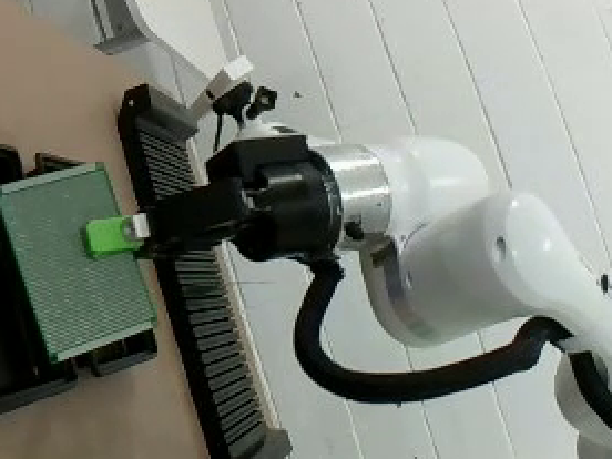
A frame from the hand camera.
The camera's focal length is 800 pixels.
the depth at the surface at (573, 63)?
a) 27.5 centimetres
b) 203.7 centimetres
c) 104.5 centimetres
d) 53.6 centimetres
b)
Determine whether the surface at (107, 185) is located at a distance greater than 80 centimetres from the camera.
a) No
b) Yes
a)
What is the direct line distance between the surface at (417, 453) and the surface at (573, 63)?
a) 273.5 centimetres
b) 174.1 centimetres
c) 110.9 centimetres
d) 429.5 centimetres
c)
